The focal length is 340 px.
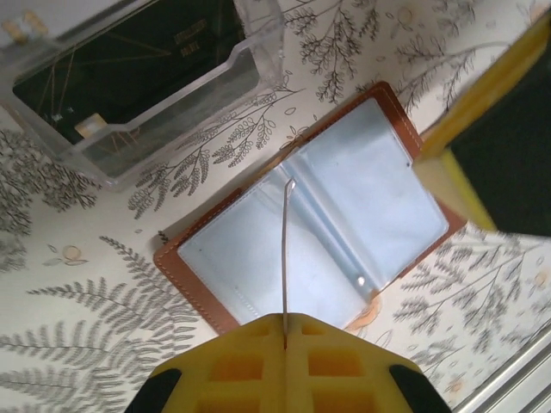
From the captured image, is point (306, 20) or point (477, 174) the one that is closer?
point (477, 174)

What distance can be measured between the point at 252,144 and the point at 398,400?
146 millimetres

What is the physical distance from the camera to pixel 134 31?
0.122 metres

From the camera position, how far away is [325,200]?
180 millimetres

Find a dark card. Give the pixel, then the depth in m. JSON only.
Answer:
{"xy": [129, 60], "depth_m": 0.127}

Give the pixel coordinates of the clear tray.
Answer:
(202,112)

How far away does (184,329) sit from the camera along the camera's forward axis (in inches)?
7.26

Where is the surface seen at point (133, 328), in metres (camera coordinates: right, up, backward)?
(-0.078, -0.065, -0.178)

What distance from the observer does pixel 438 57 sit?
0.197 metres

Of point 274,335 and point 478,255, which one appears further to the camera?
point 478,255

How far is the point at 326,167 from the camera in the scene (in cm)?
17.9

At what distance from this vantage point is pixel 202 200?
0.582 ft

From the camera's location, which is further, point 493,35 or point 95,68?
point 493,35

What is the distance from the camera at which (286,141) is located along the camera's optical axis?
18.3 centimetres

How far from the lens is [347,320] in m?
0.188

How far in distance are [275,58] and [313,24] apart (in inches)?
1.14

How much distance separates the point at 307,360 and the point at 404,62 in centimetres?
18.2

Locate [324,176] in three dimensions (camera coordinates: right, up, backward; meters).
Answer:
(0.024, 0.016, -0.179)

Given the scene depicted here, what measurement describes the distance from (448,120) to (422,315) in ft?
0.447
